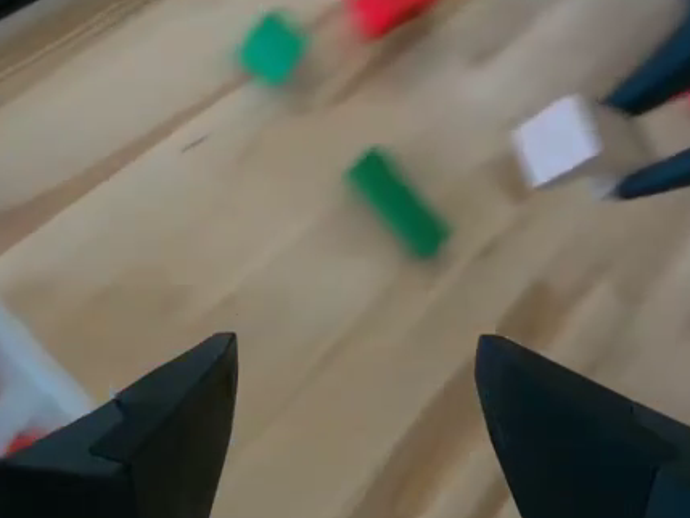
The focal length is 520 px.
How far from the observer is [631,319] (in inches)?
16.29

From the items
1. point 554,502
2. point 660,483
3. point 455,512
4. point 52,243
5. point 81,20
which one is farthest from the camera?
point 455,512

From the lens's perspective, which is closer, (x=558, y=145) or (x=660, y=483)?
(x=660, y=483)

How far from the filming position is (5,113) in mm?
256

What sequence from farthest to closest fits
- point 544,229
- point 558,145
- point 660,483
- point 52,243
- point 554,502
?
point 544,229 → point 52,243 → point 558,145 → point 554,502 → point 660,483

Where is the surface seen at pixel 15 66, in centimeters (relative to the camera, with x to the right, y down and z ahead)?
(-17.1, -10.0, 26.1)

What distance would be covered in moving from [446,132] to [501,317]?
133 millimetres

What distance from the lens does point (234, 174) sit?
0.986 feet

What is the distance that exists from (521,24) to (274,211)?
25.5 cm

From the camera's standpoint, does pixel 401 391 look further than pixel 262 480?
Yes

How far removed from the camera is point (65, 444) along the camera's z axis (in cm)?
6.0

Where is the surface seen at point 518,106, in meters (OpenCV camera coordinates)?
(0.129, -0.113, 0.397)

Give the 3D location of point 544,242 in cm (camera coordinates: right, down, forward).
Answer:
(14.5, -1.2, 38.9)

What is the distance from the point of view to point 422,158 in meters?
0.355

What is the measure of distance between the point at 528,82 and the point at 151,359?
0.333 meters

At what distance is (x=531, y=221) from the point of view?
38.7 cm

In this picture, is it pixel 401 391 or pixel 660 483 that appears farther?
pixel 401 391

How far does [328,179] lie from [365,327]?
0.309 ft

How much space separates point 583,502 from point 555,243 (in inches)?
13.59

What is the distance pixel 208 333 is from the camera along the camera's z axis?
0.928ft

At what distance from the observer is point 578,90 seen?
0.424 m

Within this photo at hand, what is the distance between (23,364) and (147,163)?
4.74 inches

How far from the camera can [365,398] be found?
0.315 metres
